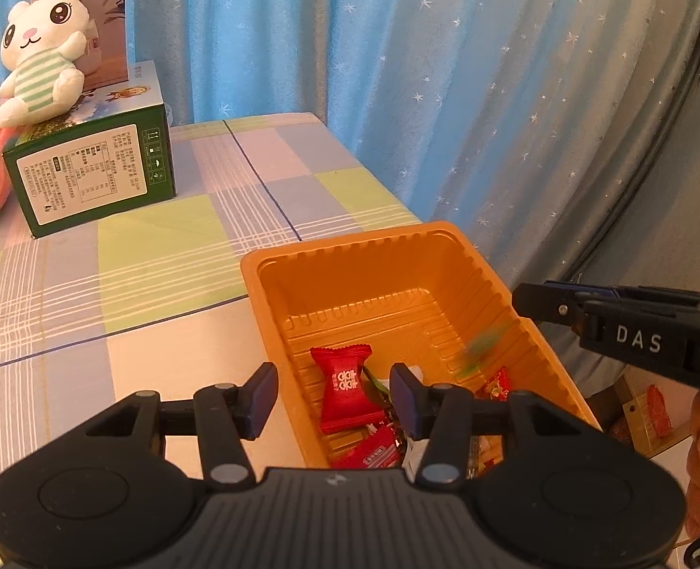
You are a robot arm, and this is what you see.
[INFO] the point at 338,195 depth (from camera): 46.8 cm.
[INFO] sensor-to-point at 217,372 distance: 28.0 cm.
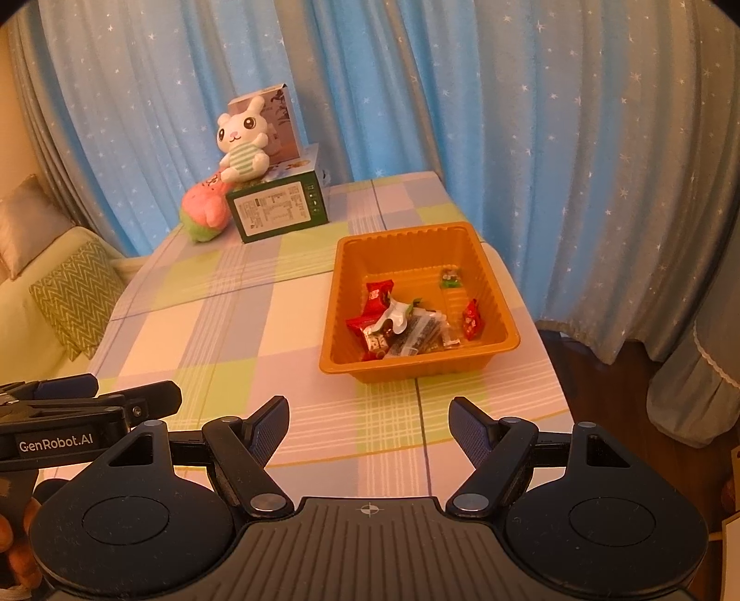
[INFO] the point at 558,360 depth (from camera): 125.8 cm.
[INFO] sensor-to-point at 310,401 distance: 42.1 cm.
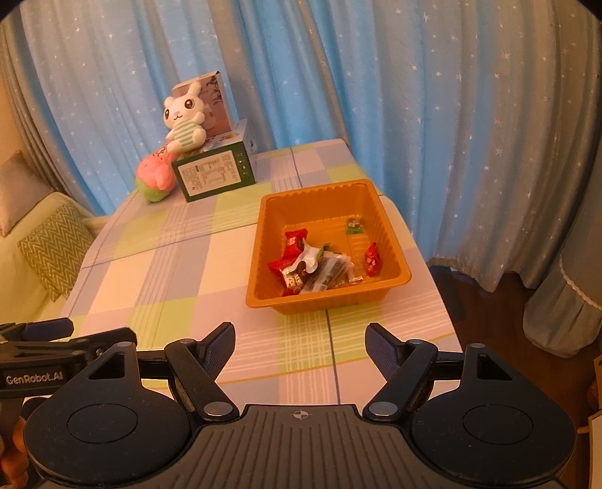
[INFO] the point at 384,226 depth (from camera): 42.2 cm.
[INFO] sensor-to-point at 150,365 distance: 8.0 cm.
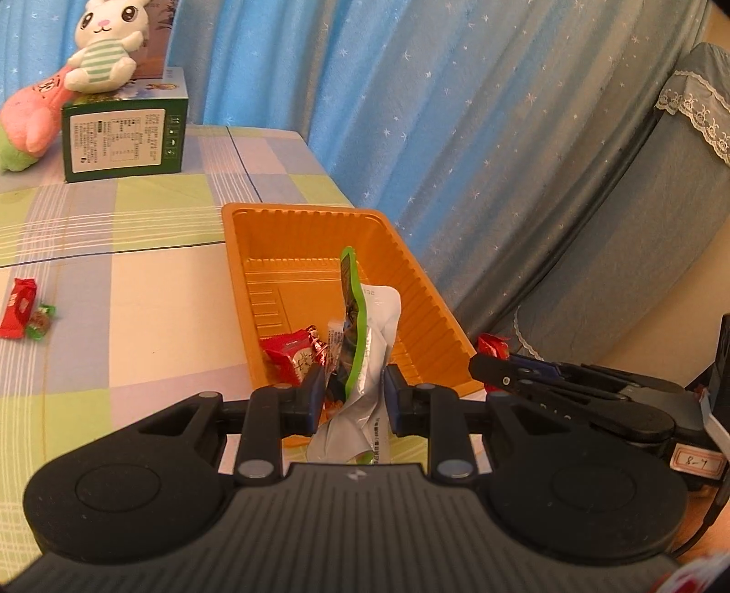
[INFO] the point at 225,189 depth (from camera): 48.8 cm.
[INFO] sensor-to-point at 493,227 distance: 107.0 cm.
